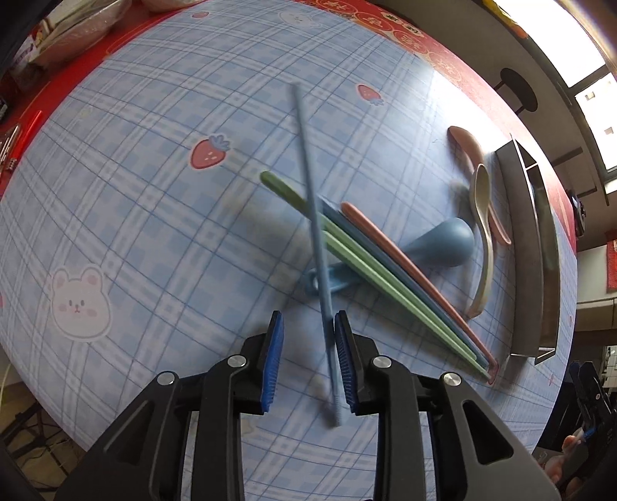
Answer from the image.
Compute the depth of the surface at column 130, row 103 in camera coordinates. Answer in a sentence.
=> The distance from the camera to the surface at column 130, row 103 comes out to 0.129m.
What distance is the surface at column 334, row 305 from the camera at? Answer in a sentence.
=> The surface at column 334, row 305 appears at a camera distance of 0.141m.
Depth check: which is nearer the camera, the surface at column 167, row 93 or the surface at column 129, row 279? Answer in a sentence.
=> The nearer to the camera, of the surface at column 167, row 93 and the surface at column 129, row 279, is the surface at column 129, row 279.
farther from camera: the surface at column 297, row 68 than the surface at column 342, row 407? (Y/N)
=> Y
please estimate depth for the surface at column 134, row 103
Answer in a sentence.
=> The range from the camera to the surface at column 134, row 103 is 0.130m.
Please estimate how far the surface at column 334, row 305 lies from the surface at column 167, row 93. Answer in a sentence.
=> The Euclidean distance from the surface at column 334, row 305 to the surface at column 167, row 93 measures 0.214m.
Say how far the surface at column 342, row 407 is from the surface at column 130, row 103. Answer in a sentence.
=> A straight line from the surface at column 342, row 407 to the surface at column 130, row 103 would be 0.290m long.
